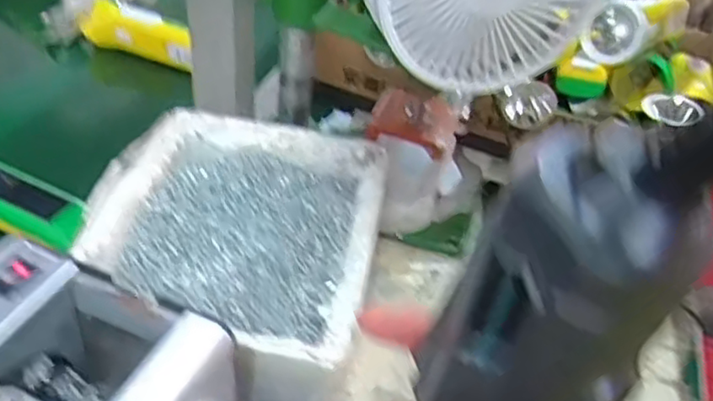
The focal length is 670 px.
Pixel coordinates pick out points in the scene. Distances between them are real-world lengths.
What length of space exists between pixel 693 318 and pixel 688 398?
0.228 feet

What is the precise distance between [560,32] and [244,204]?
23.0 centimetres

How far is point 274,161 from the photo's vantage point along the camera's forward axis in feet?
1.601

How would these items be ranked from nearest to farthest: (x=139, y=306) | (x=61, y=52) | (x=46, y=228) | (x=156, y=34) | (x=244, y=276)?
(x=139, y=306) → (x=244, y=276) → (x=46, y=228) → (x=156, y=34) → (x=61, y=52)

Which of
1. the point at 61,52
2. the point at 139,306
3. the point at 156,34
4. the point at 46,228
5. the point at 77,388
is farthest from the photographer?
the point at 61,52

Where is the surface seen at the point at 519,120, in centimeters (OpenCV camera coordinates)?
(13.8, -6.7, 56.5)

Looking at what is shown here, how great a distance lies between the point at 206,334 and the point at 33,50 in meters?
0.614

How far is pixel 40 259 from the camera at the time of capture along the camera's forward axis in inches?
12.20

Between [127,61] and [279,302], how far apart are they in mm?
457

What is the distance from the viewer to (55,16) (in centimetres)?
74.5

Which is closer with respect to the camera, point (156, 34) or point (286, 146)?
point (286, 146)

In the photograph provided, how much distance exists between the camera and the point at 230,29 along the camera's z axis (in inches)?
20.15

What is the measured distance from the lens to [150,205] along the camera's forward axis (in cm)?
43.0

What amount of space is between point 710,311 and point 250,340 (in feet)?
4.313

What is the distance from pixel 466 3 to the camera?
36.9cm

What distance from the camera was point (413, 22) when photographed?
0.366 metres

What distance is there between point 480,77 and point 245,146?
7.59 inches

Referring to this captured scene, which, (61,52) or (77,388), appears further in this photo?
(61,52)

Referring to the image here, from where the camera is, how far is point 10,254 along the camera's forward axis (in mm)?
308

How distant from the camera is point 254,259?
0.411m

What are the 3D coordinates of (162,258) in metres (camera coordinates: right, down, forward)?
(-0.119, 0.035, 0.409)

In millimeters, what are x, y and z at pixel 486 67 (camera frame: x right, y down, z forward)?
(74, -75, 378)
